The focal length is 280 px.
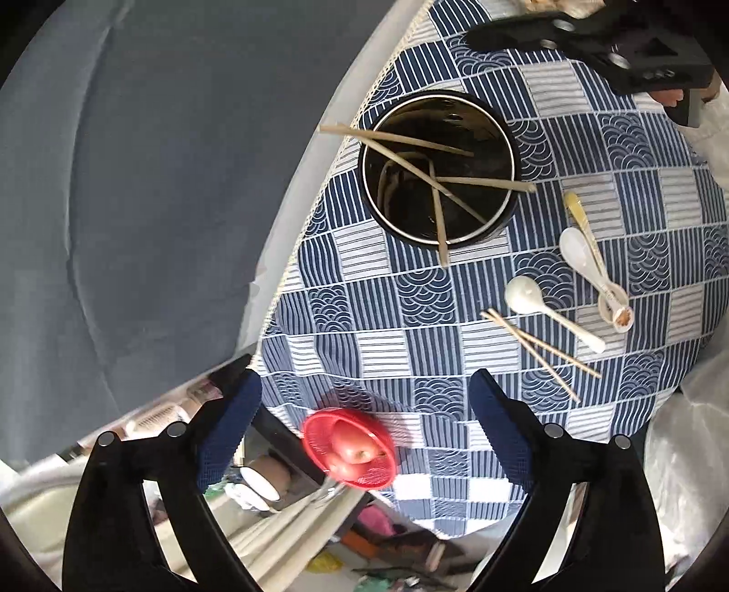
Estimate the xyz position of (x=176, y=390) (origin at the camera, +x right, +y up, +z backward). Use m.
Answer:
(-0.389, -0.195, -0.468)

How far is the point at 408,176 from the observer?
0.629 ft

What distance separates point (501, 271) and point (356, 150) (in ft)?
0.78

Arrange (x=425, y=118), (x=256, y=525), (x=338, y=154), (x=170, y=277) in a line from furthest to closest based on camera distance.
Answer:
(x=256, y=525), (x=338, y=154), (x=170, y=277), (x=425, y=118)

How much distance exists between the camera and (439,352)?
35.6 centimetres

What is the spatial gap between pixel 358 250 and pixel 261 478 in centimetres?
49.0

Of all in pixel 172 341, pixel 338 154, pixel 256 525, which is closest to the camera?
pixel 338 154

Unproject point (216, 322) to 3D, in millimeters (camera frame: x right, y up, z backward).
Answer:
(-268, -48, -462)

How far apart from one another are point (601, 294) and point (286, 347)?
0.48m

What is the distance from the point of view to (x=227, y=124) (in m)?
0.23

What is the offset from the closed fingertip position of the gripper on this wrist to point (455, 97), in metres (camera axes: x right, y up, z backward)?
(0.057, 0.157, -0.003)

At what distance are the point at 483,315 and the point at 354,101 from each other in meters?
0.33

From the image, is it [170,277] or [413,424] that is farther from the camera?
[413,424]

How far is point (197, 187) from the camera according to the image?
0.26 meters

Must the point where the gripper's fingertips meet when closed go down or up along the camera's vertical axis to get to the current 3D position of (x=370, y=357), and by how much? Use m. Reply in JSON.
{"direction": "down", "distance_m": 0.056}

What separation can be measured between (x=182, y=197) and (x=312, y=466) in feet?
1.78

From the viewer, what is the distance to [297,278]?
433 millimetres

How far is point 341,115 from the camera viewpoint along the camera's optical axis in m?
0.33

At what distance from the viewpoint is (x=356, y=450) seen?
379 mm

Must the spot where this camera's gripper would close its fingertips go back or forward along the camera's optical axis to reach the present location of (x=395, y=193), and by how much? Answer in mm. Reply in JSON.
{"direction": "forward", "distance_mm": 57}

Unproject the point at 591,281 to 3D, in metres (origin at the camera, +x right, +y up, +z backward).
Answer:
(0.251, 0.017, -0.233)

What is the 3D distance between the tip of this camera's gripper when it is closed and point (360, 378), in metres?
0.30

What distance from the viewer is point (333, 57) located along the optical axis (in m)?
0.26

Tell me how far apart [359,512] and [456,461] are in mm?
1026

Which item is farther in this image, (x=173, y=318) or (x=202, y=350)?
(x=202, y=350)

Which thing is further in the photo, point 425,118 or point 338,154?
point 338,154

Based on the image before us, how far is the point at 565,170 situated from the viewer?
0.23 metres
